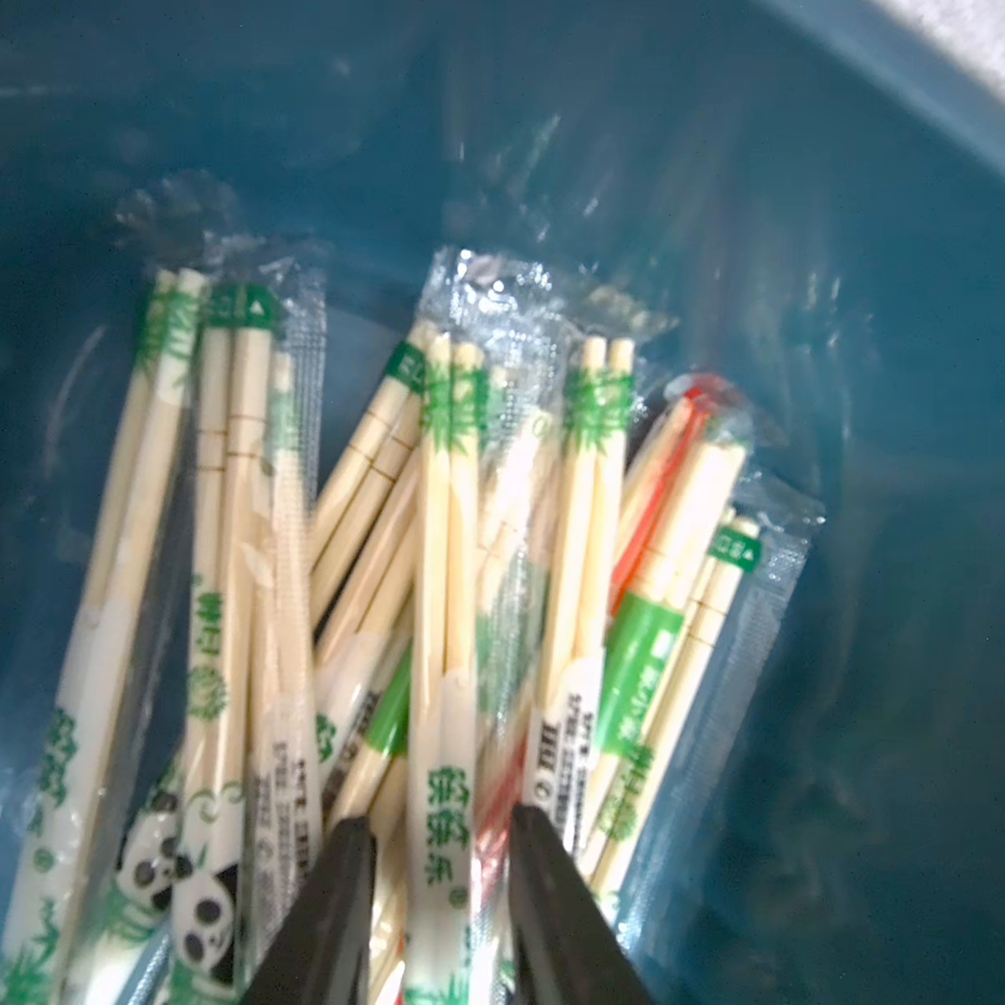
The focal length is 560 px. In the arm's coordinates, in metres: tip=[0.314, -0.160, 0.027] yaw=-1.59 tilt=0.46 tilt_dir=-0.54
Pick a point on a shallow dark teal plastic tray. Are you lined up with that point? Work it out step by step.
Shallow dark teal plastic tray: at (982, 807)
Spot straight below the gripper: (441, 833)
Error right in the image ≈ 0.072 m
Error up in the image ≈ 0.013 m
Image right, in the arm's axes = (cos(yaw), sin(yaw)) = (cos(-1.59), sin(-1.59)) = (-0.019, -1.000)
Image up, in the arm's axes = (-sin(yaw), cos(yaw)) = (1.000, -0.019)
Move = error right × image right + error up × image up = 0.072 × (-0.019, -1.000) + 0.013 × (1.000, -0.019) = (0.012, -0.072) m
Target = tip + move = (0.314, -0.160) + (0.012, -0.072) = (0.326, -0.232) m
Distance to move = √(0.012² + (-0.072)²) = 0.073 m
Lined up (within 0.02 m)? 0.073 ≥ 0.02, so no
